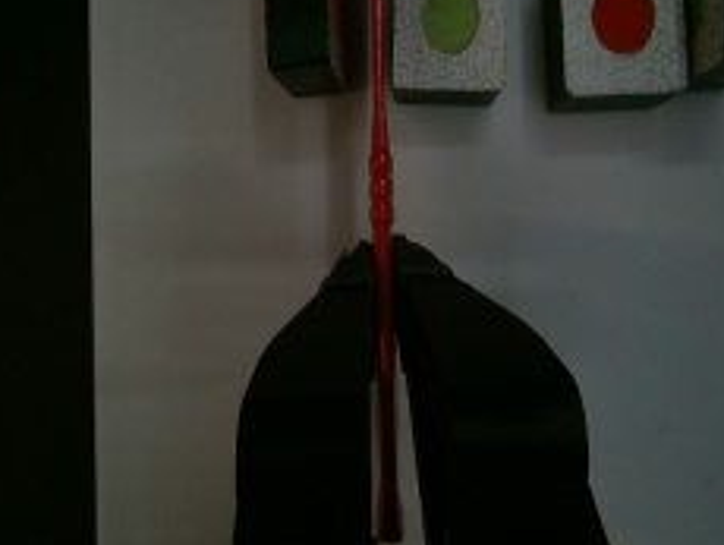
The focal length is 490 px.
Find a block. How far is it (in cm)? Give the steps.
Pixel: (448, 42)
Edge pixels: (395, 23), (502, 23)
Size in the image = 502 - 395 = 107 px
Real size: about 3.2 cm
Depth = focal length * real size / size in the image = 490 * 3.2 / 107 = 14.7 cm
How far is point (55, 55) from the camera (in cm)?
19.8
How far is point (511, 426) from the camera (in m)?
0.071
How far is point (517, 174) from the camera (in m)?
0.174
